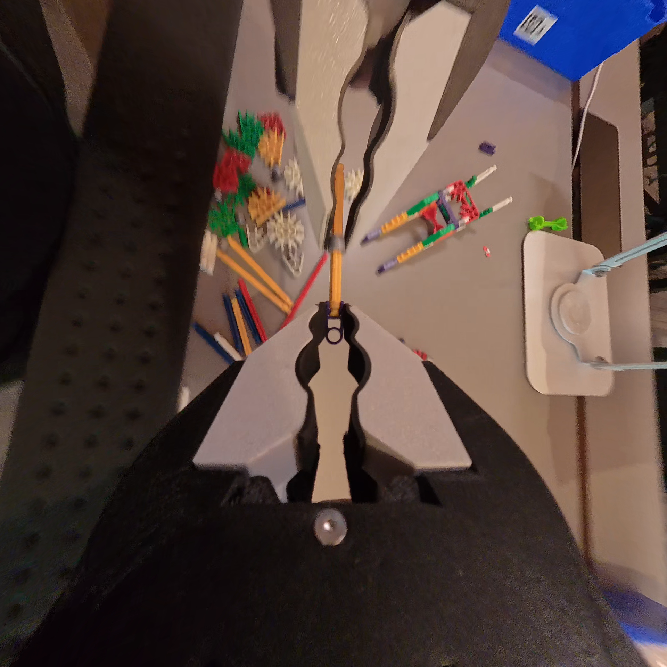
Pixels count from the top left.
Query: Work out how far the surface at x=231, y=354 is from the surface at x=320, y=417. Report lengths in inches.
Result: 4.2 inches.
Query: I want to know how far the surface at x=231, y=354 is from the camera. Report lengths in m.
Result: 0.256 meters.
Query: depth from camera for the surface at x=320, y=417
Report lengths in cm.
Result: 28.2 centimeters.
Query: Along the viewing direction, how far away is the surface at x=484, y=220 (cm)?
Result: 37.4 centimeters.
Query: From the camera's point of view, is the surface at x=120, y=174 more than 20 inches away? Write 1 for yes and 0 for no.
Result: 0
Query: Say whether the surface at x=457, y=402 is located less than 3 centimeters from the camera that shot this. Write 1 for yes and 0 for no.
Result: 0
